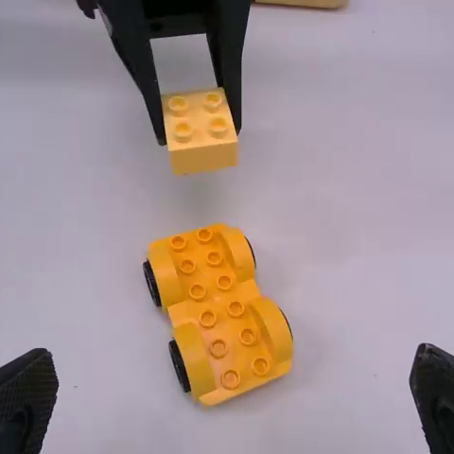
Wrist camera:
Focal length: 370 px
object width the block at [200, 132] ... 0.032 m.
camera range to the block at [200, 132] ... 0.173 m.
